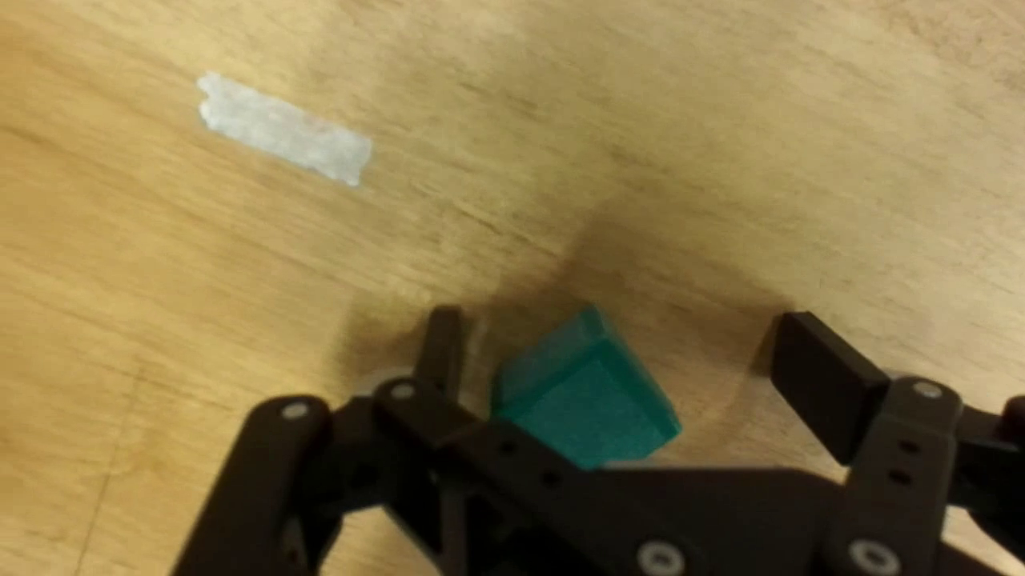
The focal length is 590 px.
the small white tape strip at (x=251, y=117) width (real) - 1.3 cm
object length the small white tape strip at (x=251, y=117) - 3.9 cm
